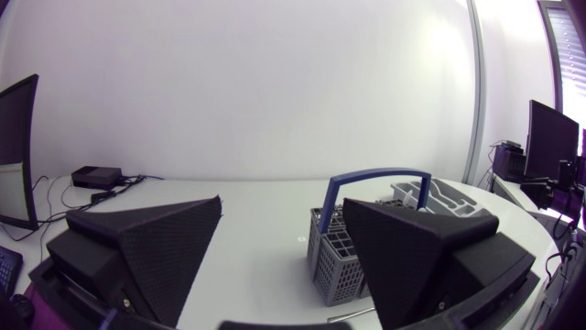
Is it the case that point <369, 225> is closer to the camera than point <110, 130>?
Yes.
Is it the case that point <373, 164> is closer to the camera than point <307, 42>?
No.
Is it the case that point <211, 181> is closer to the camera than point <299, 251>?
No.
